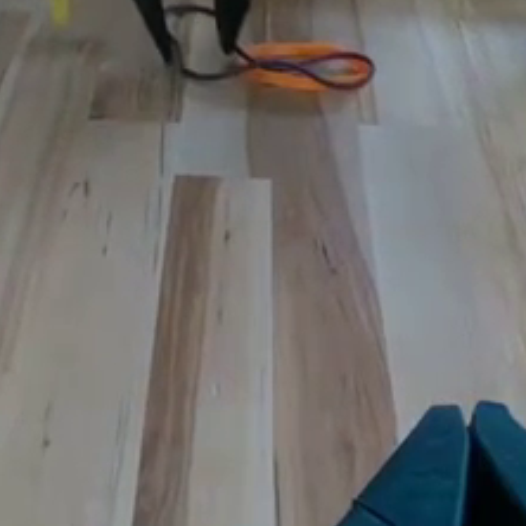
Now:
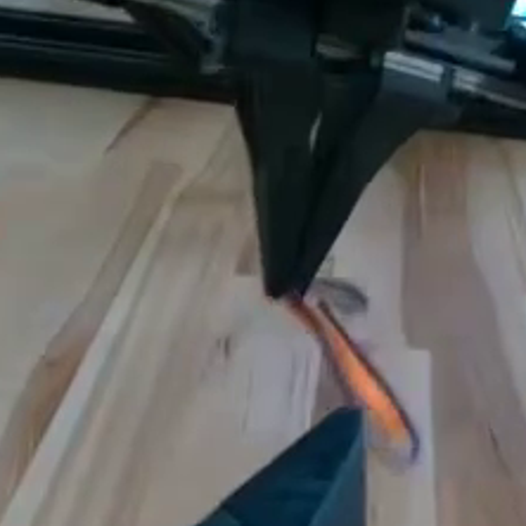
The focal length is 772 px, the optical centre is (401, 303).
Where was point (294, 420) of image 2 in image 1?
[150, 244]
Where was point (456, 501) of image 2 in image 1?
[289, 300]
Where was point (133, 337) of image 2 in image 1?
out of view
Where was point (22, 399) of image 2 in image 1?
out of view
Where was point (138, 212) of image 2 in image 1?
out of view
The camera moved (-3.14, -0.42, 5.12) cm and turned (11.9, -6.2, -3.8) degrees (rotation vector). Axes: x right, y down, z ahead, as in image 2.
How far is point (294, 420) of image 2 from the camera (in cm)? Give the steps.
Match in image 1: (150, 244)
Lens distortion: small
With the camera's turn undone = (150, 244) rotated by (-11.9, 6.2, 3.8) degrees = (238, 391)
Parallax in x = 238 - 294 = -56 px
Pixels from centre = 238 - 401 = -163 px
Depth = (focal length * move right - pixels from centre * move ahead) / parallax = (772 * (-3.14) - (-163) * 5.12) / (-56) = (-2424.08 - (-834.56)) / (-56) = -1589.52 / (-56) = 28.4 cm
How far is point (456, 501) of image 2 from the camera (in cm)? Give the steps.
Match in image 1: (289, 300)
Lens distortion: small
With the camera's turn undone = (289, 300) rotated by (-11.9, 6.2, 3.8) degrees = (367, 457)
Parallax in x = 367 - 456 = -89 px
Pixels from centre = 367 - 401 = -34 px
Depth = (focal length * move right - pixels from centre * move ahead) / parallax = (772 * (-3.14) - (-34) * 5.12) / (-89) = (-2424.08 - (-174.08)) / (-89) = -2250 / (-89) = 25.3 cm
